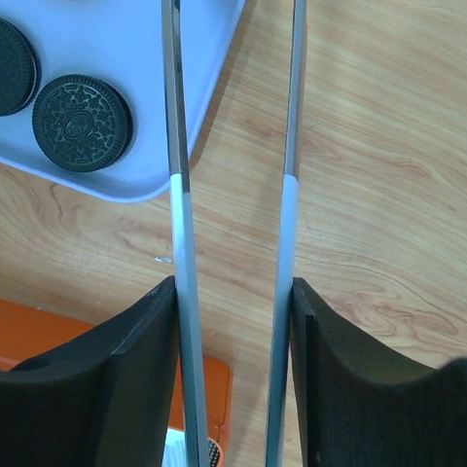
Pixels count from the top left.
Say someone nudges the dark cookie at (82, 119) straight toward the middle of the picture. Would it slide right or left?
right
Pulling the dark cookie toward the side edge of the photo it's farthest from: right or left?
right
